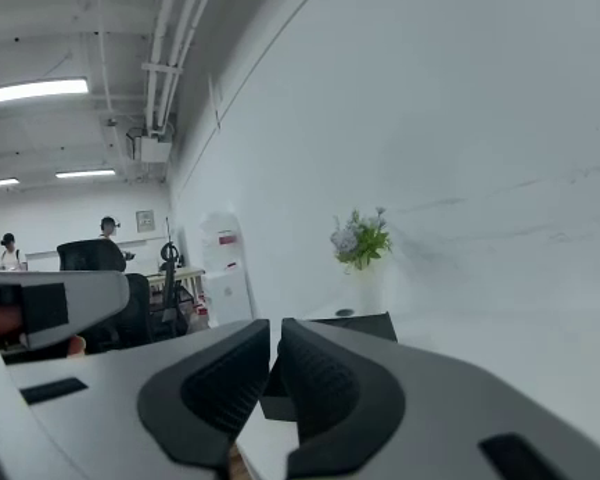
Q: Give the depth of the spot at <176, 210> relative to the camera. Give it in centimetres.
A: It's about 394 centimetres away.
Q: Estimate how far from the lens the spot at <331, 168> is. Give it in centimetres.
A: Depth: 79 centimetres.
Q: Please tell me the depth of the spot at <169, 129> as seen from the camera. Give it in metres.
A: 2.80 metres.
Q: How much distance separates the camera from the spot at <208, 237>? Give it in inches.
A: Looks like 57 inches.
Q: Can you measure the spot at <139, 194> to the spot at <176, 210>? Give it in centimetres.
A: It's about 160 centimetres.
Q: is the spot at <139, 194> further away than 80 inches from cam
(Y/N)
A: Y.
